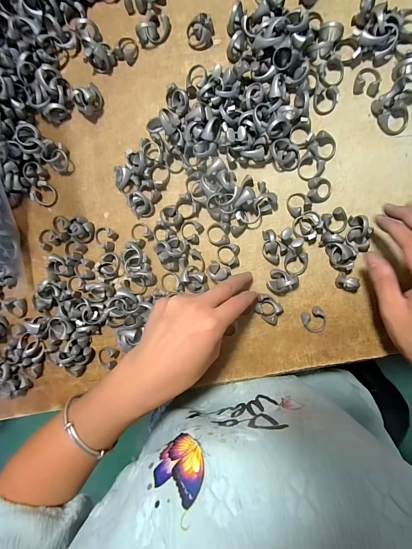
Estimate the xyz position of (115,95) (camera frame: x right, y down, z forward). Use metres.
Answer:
(-0.098, -0.194, 0.319)

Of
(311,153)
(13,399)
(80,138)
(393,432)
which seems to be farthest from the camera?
(393,432)

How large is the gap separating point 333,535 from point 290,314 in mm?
183

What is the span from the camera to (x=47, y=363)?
34.8cm

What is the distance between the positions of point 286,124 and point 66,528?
40.3 centimetres

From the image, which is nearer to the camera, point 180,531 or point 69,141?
point 180,531

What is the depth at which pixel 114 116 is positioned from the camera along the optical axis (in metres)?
0.32

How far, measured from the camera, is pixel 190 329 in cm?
23.4

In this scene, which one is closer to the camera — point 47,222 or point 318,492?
point 318,492

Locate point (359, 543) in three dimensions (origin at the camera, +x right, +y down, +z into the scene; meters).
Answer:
(0.081, 0.141, 0.155)

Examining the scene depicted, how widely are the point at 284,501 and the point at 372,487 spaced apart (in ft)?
0.17

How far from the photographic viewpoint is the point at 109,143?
0.32m

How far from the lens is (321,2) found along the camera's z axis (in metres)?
0.29

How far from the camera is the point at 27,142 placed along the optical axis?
12.32 inches

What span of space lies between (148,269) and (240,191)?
12.6cm

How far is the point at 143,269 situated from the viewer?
0.32m

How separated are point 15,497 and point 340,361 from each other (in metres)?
0.33

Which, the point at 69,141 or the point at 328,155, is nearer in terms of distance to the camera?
the point at 328,155

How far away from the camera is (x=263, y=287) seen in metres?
0.31

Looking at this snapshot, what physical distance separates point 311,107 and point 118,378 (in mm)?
316

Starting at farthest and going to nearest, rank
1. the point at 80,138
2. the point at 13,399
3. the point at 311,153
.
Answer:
the point at 13,399, the point at 80,138, the point at 311,153

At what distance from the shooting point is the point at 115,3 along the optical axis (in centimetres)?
31.2

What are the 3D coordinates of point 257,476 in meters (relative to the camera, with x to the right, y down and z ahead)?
(0.032, 0.128, 0.186)
